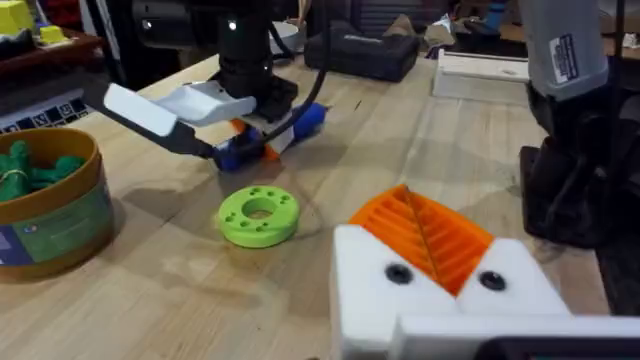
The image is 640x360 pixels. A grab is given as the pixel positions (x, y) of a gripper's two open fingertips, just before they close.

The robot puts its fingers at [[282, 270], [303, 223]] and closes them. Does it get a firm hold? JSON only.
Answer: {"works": false, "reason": "slips"}

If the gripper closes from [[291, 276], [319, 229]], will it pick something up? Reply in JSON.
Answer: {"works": false, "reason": "misses"}

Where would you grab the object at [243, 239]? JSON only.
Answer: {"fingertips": [[232, 260], [261, 216]]}

